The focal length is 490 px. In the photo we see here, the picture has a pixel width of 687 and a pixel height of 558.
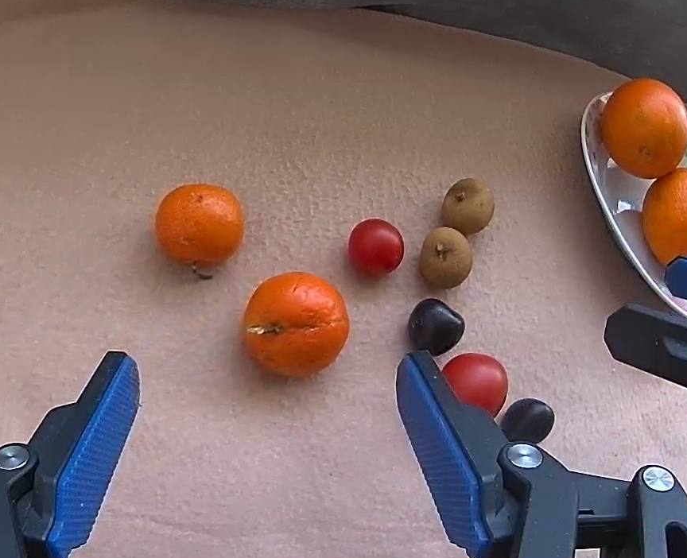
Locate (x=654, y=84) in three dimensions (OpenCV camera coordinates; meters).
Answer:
(0.202, -0.114, 0.247)

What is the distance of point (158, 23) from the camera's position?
23.8cm

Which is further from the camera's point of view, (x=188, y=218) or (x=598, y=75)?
(x=598, y=75)

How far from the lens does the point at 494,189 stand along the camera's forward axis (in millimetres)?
263

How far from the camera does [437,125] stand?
26.7 centimetres

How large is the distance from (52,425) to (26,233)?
0.444 ft

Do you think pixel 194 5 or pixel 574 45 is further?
pixel 574 45

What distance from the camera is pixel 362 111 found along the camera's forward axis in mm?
255

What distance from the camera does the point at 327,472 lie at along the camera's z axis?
0.600ft

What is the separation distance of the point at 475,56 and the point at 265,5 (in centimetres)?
14.5

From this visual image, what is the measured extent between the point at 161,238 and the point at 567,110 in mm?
291

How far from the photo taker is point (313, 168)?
233mm

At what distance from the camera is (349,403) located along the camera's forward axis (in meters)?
0.197

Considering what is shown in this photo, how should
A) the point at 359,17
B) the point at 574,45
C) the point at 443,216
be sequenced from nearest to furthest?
the point at 443,216 < the point at 359,17 < the point at 574,45

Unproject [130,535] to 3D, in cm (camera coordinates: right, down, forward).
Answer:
(-7.4, 9.7, 15.0)

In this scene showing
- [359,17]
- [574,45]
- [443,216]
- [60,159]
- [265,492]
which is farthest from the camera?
[574,45]

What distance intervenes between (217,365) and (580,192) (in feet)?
0.799

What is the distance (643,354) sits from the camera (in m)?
0.130

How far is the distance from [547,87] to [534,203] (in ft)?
0.360

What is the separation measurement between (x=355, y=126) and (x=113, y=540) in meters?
0.224

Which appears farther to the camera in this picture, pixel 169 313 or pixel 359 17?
pixel 359 17

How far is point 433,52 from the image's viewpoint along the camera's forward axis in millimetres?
291

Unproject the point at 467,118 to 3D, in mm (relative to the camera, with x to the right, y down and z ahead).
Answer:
(77, -94, 278)
